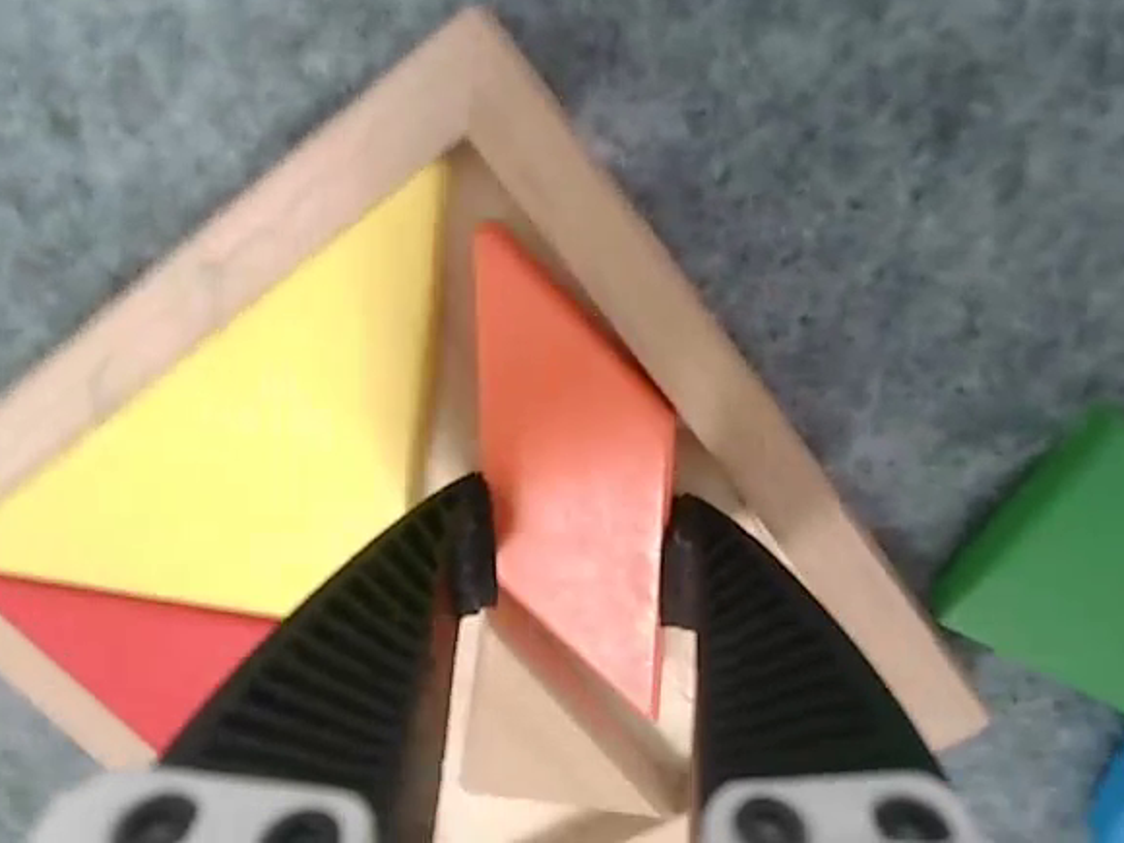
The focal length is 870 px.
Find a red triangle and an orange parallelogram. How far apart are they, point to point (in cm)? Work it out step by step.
Red triangle: pixel (107, 657), depth ≈ 13.3 cm
Orange parallelogram: pixel (562, 438), depth ≈ 11.6 cm
Difference in the image plane ≈ 7.8 cm
Depth difference = 13.3 - 11.6 = 1.7 cm
Straight-line distance = √(difference in the image plane² + depth difference²) = √(7.8² + 1.7²) = 8.0 cm
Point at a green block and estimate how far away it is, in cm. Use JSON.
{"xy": [1095, 574], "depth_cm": 11.7}
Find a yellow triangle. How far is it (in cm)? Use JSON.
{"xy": [264, 458], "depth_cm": 11.9}
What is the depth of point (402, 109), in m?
0.099
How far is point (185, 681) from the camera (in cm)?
13.3
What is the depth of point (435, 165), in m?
0.103
